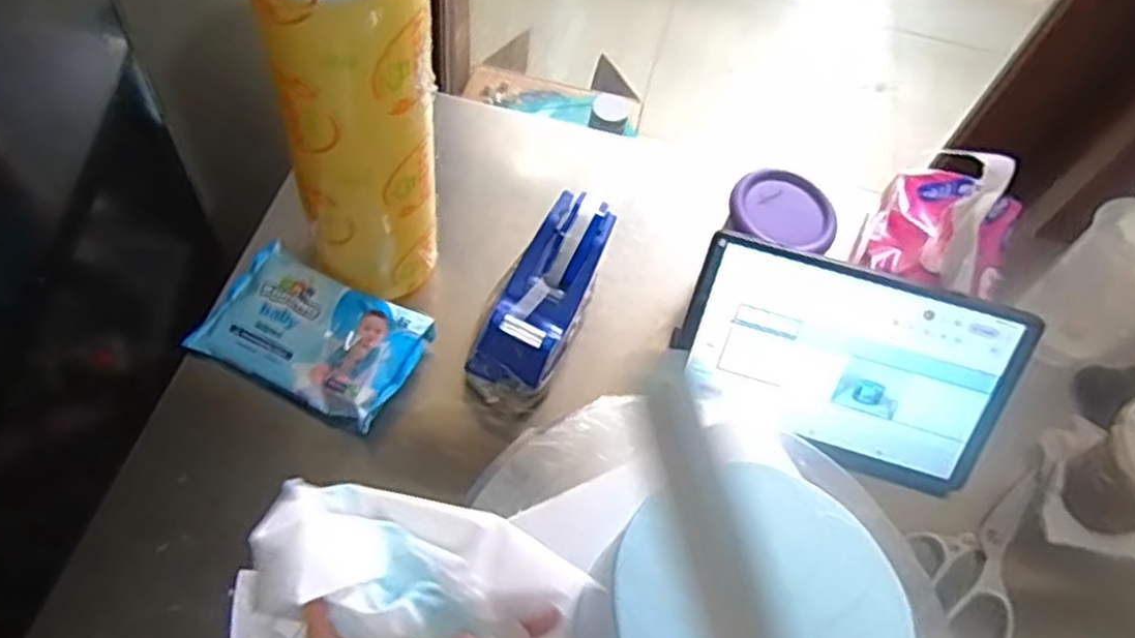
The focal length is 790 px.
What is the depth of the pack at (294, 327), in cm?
64.5
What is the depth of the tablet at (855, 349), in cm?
60.9
